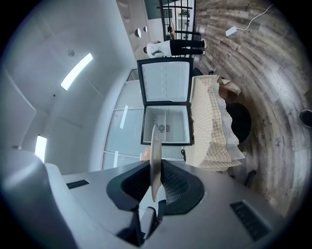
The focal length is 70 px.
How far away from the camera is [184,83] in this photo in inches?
22.30

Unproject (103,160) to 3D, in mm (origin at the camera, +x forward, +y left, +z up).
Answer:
(1374, 1210, -811)

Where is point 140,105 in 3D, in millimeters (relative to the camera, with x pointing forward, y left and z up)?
(1771, 397, 487)

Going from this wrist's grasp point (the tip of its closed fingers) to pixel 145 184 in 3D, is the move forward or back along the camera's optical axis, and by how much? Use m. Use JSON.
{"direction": "back", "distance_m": 0.027}

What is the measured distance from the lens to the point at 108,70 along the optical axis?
8.118ft

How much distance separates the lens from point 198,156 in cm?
49.7

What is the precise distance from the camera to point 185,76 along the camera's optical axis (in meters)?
0.518

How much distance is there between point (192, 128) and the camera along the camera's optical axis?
652 mm

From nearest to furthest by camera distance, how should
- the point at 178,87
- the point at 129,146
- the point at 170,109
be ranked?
1. the point at 178,87
2. the point at 170,109
3. the point at 129,146

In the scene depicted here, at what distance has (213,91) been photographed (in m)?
0.369

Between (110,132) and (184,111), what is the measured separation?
1685mm

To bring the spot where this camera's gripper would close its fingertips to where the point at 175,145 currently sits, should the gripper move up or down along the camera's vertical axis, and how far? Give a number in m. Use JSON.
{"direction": "down", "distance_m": 0.129}

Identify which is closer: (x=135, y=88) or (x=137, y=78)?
(x=135, y=88)

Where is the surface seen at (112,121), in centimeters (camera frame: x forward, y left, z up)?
(170.8, 110.9, 7.7)

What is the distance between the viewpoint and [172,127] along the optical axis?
2.880 ft

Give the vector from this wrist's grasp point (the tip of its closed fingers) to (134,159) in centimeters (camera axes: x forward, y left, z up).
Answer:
(122.1, 41.8, -62.0)

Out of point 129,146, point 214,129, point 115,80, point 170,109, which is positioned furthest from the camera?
point 115,80

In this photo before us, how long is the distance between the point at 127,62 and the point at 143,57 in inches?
27.44

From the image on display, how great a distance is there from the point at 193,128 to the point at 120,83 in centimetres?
264.7

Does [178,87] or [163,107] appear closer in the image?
[178,87]

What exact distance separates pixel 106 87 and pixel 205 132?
3196 mm

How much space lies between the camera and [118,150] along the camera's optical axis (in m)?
1.420

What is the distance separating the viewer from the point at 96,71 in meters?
1.963

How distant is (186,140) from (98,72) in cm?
362.1

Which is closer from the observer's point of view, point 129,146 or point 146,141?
point 146,141

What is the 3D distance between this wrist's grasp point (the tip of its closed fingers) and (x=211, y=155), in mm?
481

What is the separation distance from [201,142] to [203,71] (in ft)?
6.378
